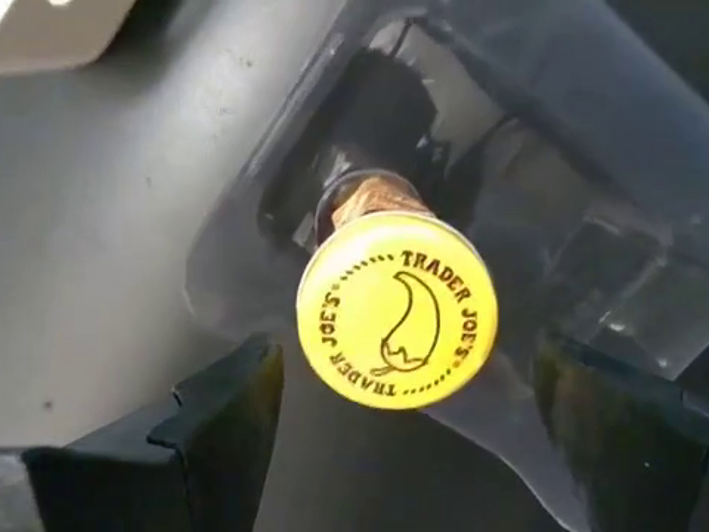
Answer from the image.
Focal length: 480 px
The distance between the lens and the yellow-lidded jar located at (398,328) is 114 mm.
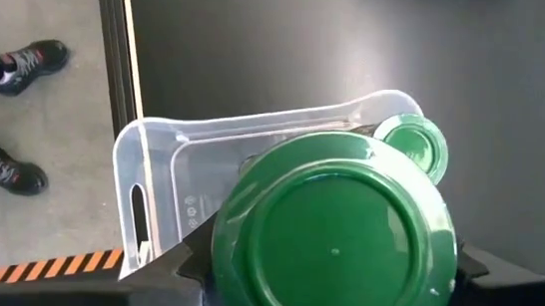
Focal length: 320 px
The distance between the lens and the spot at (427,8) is 293 mm.
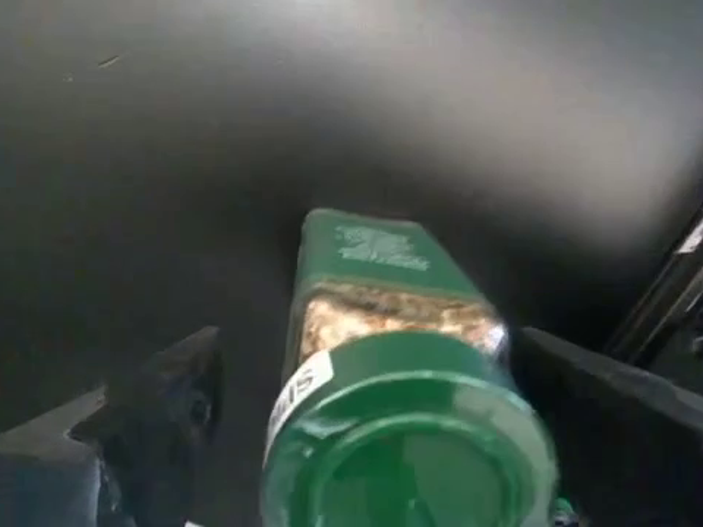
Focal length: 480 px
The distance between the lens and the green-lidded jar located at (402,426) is 71 mm.
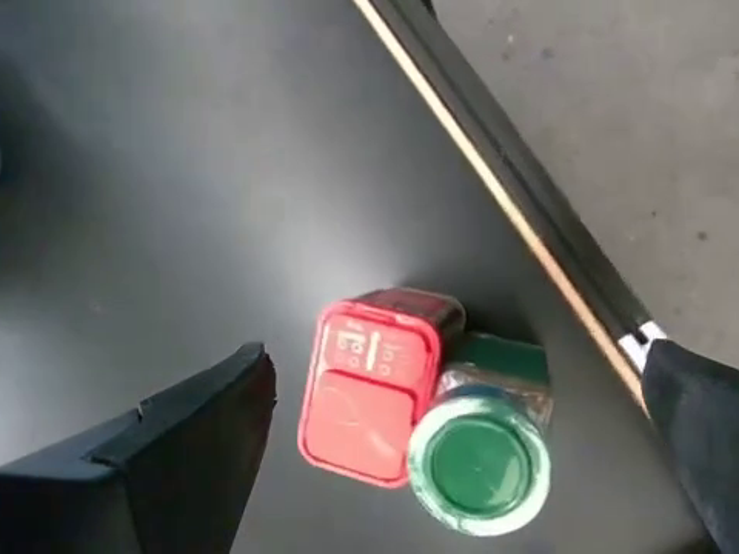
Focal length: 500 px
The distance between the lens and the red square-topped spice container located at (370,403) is 184 mm.
